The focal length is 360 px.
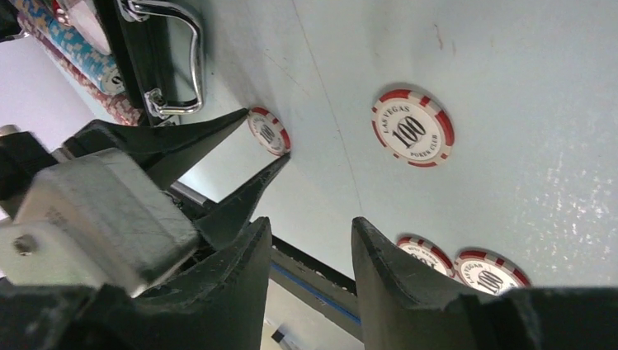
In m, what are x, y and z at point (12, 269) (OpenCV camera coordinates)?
(-0.085, 0.027, 0.101)

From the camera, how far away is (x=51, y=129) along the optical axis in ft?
2.279

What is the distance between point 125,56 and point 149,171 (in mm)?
100

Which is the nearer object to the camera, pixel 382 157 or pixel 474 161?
pixel 474 161

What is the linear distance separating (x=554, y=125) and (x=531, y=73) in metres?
0.020

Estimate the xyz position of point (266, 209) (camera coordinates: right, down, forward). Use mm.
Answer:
(-44, 36, 369)

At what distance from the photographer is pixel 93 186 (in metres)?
0.095

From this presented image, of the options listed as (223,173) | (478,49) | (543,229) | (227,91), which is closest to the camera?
(478,49)

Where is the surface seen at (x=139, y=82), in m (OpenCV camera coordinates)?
(-0.126, -0.068, 0.263)

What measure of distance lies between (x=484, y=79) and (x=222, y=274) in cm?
10.7

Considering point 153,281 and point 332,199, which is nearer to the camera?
point 153,281

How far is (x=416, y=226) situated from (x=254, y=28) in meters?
0.143

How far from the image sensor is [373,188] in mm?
213

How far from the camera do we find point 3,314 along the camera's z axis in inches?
1.30

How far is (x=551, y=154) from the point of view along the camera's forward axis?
12.4 centimetres

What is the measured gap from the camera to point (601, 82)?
100 mm

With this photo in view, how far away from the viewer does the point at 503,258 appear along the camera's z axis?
17.5 centimetres

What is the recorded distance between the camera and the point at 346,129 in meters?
0.194

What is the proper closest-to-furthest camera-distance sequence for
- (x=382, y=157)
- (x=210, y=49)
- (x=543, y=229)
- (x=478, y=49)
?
(x=478, y=49)
(x=543, y=229)
(x=382, y=157)
(x=210, y=49)

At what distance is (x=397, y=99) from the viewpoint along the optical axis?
0.500ft

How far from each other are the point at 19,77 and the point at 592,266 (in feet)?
2.740

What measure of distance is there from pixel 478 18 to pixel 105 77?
299mm

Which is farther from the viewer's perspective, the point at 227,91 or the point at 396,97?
the point at 227,91
